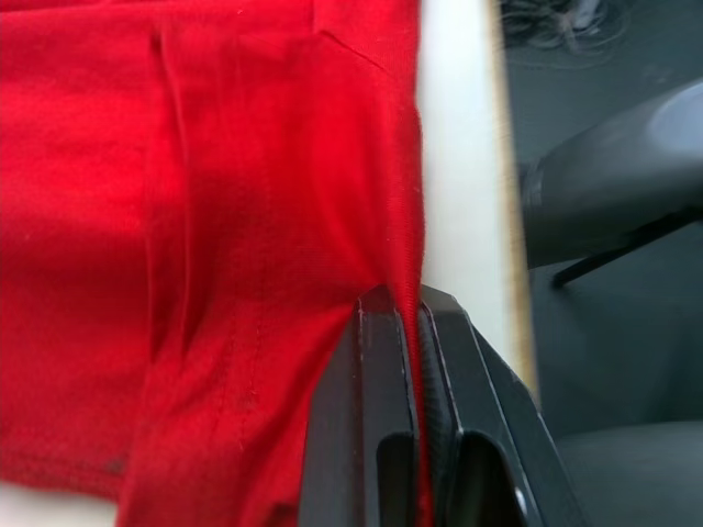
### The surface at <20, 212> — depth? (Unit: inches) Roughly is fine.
Approximately 4 in.

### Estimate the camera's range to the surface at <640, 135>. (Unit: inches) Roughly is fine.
Roughly 10 in.

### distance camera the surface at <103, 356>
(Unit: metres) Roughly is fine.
It's about 0.09 m away.

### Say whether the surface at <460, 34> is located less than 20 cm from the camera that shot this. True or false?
true

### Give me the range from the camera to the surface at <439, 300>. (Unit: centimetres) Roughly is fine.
8 cm or so.

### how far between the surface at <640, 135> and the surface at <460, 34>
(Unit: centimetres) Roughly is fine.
Estimated: 17 cm.

